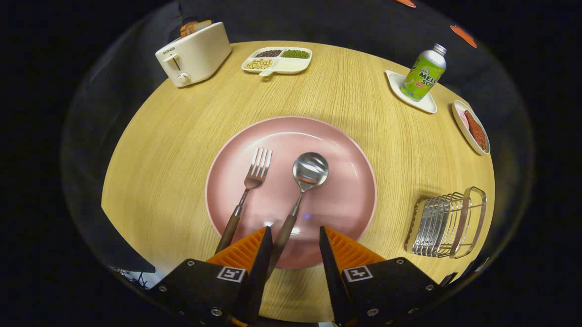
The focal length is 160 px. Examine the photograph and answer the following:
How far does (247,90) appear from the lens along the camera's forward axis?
28.8 centimetres

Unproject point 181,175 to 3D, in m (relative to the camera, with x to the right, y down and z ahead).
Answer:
(-0.180, 0.021, 0.220)

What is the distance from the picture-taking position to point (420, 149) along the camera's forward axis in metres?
0.222

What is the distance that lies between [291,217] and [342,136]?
0.135 metres

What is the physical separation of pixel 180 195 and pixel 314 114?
0.265 meters

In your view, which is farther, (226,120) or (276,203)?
(226,120)

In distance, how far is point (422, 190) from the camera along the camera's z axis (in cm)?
19.3

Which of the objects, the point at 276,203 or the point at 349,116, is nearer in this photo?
the point at 276,203

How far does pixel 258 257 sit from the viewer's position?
9.4cm

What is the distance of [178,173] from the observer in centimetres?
22.2

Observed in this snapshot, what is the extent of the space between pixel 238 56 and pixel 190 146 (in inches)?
14.00

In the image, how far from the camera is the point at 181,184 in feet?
0.702

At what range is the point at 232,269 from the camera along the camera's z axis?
0.067 meters

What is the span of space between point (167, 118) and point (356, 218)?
42.2 centimetres

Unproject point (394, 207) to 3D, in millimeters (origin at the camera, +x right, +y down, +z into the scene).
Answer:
(148, 72, 189)

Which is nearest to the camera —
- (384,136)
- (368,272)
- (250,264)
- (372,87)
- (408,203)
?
(368,272)

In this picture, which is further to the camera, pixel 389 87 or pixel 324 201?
pixel 389 87

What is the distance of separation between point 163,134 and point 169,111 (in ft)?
0.256

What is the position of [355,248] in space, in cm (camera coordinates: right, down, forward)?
(4.7, 7.2, 9.7)

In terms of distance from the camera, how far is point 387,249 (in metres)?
0.164

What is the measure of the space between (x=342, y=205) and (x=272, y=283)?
0.154 metres

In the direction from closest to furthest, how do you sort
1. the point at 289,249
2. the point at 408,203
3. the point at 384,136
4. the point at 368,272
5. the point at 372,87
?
the point at 368,272 < the point at 289,249 < the point at 408,203 < the point at 384,136 < the point at 372,87

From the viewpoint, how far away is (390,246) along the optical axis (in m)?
0.165
